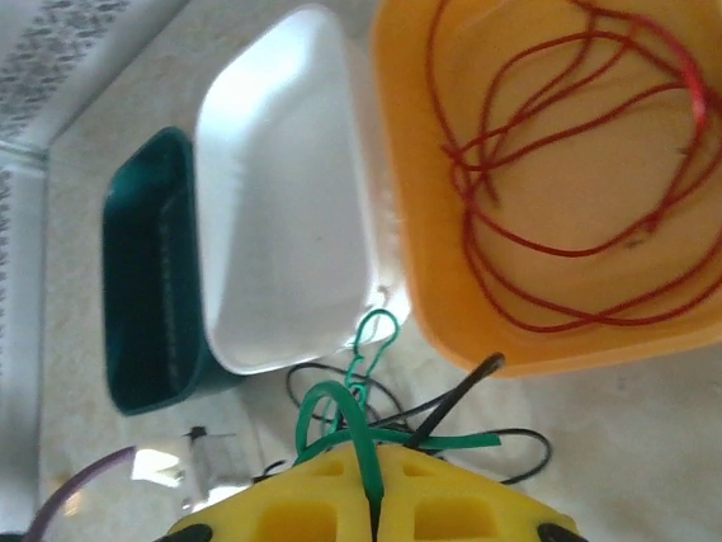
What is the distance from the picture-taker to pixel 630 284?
249mm

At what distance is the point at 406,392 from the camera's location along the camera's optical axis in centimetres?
33.0

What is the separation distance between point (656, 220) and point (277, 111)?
311 millimetres

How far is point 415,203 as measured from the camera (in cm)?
27.9

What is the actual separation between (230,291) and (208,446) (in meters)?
0.135

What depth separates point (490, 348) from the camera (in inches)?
10.04

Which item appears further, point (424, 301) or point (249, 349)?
point (249, 349)

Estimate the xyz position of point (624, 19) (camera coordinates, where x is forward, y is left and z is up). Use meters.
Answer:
(0.266, -0.141, 0.134)

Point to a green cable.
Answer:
(363, 429)

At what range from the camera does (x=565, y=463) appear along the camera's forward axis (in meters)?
0.261

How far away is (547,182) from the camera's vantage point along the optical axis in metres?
0.284

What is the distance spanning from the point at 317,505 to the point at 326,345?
226mm

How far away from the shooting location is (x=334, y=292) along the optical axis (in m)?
0.379

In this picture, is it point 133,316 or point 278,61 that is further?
point 133,316

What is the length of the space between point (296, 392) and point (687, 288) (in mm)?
277

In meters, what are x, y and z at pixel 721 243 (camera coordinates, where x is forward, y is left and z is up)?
(0.224, -0.164, 0.013)

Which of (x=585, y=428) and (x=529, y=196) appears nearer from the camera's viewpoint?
(x=585, y=428)

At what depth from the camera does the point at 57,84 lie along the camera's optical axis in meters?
0.723
